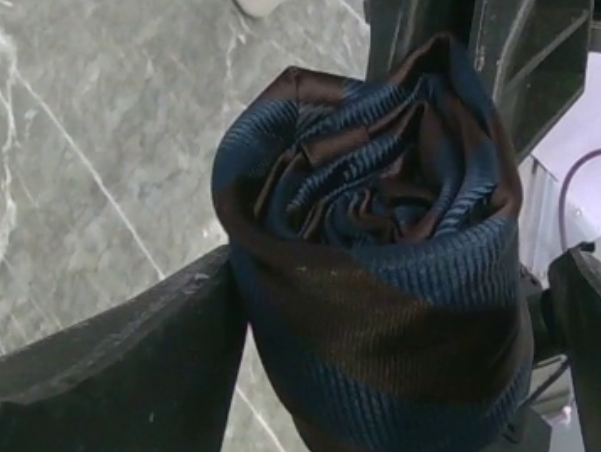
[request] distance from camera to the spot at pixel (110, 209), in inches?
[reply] Approx. 19.9 inches.
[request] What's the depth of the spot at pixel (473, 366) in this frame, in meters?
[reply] Approx. 0.126 meters.
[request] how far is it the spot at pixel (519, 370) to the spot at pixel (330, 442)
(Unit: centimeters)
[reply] Approx. 3.8 centimeters.
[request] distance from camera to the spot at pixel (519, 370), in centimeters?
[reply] Approx. 13.9 centimeters.
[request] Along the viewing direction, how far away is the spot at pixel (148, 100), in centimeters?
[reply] Approx. 56.1 centimeters.
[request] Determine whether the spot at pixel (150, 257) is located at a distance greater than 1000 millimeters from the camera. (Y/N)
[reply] N.
